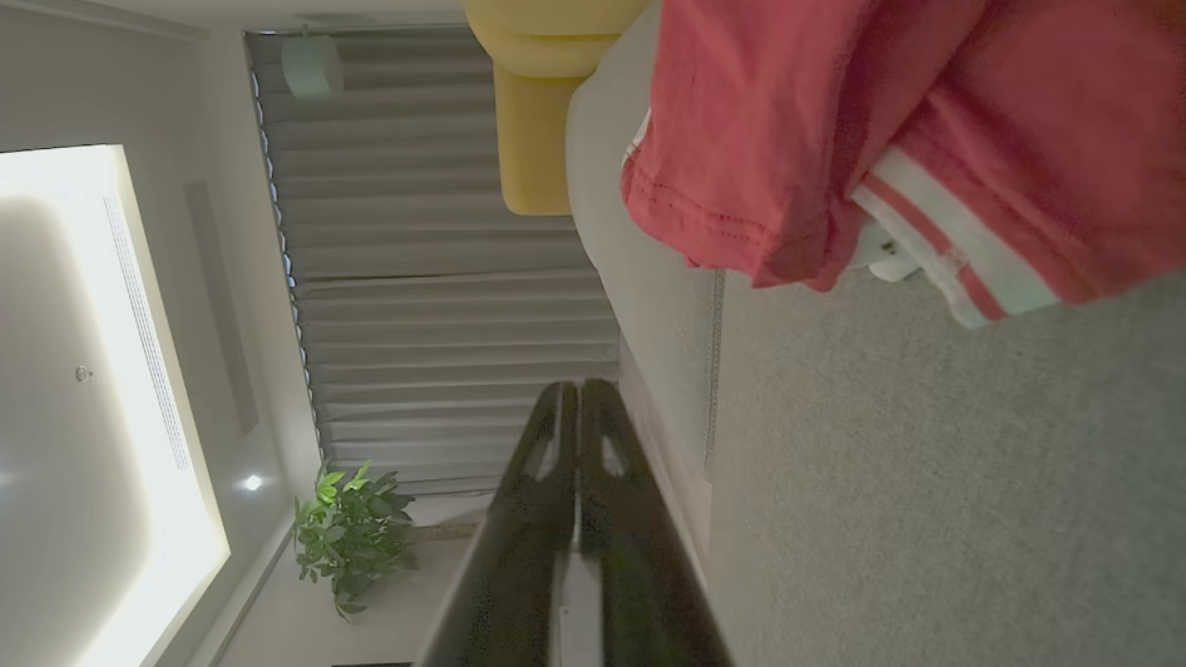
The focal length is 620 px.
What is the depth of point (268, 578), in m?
3.634
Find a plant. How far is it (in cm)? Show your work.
Pixel: (351, 524)
Edge pixels: (295, 548), (403, 535)
Span in the image = √((403 − 295)² + (548 − 535)²) = 109 px
Physical span ≈ 59.5 cm
Distance = focal length × physical span ÷ span in the image = 620 × 59.5 ÷ 109 = 338.4 cm
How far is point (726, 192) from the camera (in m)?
0.177
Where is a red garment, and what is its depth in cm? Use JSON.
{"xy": [925, 58], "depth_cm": 13.0}
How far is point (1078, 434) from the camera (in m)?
0.132
